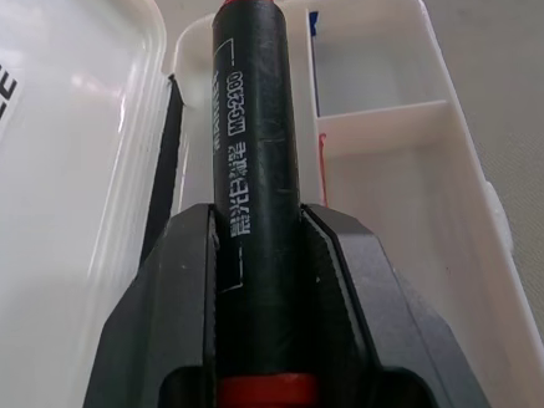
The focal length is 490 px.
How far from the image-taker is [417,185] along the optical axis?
147 mm

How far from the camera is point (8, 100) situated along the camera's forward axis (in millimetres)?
116

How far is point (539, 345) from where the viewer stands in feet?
0.369

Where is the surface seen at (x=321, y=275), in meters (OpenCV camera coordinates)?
(0.008, 0.011, 0.079)

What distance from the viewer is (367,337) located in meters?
0.062

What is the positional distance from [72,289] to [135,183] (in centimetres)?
4.0

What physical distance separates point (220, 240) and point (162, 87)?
0.324ft

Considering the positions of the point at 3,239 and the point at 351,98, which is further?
the point at 351,98

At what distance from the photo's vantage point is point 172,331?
0.062 meters

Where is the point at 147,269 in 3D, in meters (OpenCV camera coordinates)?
(-0.019, 0.010, 0.074)

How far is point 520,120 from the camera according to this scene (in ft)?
0.530

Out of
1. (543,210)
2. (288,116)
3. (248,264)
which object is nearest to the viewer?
(248,264)

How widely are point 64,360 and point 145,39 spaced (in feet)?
0.393

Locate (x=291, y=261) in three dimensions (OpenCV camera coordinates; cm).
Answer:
(0.3, 1.0, 8.7)

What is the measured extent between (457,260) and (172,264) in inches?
3.37

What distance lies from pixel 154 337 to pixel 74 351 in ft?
0.198

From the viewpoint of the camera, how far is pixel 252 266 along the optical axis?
85mm

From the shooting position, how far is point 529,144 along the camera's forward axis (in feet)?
0.511

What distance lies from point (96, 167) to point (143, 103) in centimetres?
3.6

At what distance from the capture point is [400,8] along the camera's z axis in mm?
185

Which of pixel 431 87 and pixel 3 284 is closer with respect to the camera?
pixel 3 284

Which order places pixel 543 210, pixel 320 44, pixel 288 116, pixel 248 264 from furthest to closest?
pixel 320 44 → pixel 543 210 → pixel 288 116 → pixel 248 264

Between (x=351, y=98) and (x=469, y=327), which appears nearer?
(x=469, y=327)
